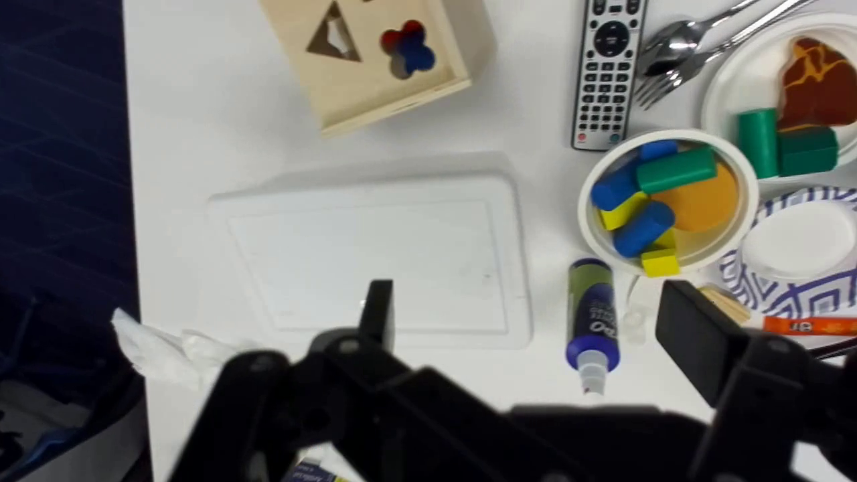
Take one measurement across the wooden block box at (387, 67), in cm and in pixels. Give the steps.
Actual size: about 15.6 cm
Edges: (292, 67), (484, 67)
Size in the image = 484 - 292 = 192 px
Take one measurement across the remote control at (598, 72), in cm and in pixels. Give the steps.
Actual size: about 4.8 cm
Edges: (579, 70), (633, 77)
Size in the image = sqrt((633 - 579)^2 + (77 - 70)^2) = 54 px
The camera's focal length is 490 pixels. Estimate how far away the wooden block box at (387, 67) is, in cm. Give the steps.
Depth = focal length * actual size / size in the image = 490 * 15.6 / 192 = 39.8 cm
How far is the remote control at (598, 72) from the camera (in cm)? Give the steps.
Depth = focal length * actual size / size in the image = 490 * 4.8 / 54 = 43.6 cm
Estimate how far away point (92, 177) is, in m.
1.789
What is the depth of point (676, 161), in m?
0.443
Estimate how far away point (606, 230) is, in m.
0.510
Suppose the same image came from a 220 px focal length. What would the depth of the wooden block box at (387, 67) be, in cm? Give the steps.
Depth = focal length * actual size / size in the image = 220 * 15.6 / 192 = 17.9 cm
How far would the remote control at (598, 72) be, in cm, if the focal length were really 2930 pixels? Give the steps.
Depth = focal length * actual size / size in the image = 2930 * 4.8 / 54 = 260.4 cm
